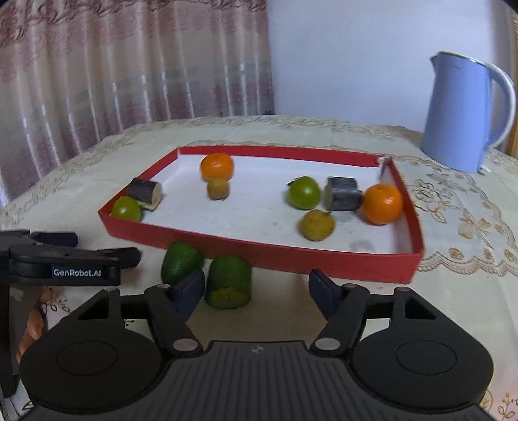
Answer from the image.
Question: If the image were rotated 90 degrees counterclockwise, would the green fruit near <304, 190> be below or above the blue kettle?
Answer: Below.

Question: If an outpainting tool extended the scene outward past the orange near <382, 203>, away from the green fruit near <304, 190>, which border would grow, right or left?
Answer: Right.

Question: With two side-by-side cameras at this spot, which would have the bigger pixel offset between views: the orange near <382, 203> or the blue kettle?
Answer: The orange.

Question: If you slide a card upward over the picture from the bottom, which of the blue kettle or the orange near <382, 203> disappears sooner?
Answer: The orange.

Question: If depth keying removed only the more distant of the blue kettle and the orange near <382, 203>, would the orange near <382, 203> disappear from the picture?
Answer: No.

